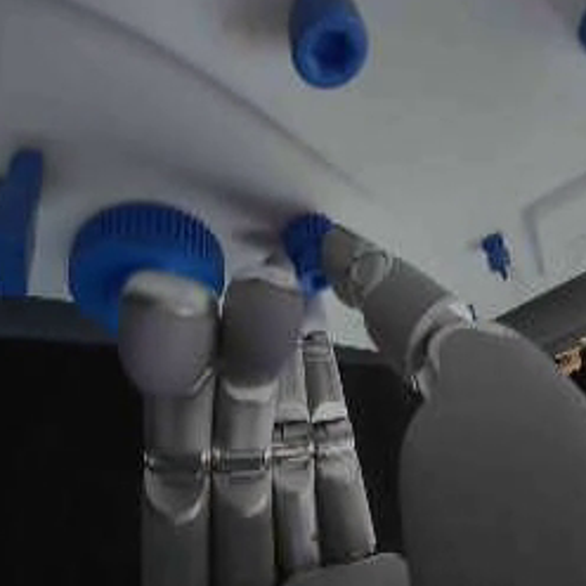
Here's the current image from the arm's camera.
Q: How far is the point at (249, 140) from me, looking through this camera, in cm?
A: 9.4 cm.
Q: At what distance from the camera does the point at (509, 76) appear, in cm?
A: 7.2 cm.
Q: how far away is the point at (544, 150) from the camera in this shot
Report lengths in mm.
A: 98 mm.
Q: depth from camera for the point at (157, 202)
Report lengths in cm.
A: 10.6 cm.
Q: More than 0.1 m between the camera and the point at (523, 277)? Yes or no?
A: Yes.
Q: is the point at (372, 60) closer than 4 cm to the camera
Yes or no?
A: No.
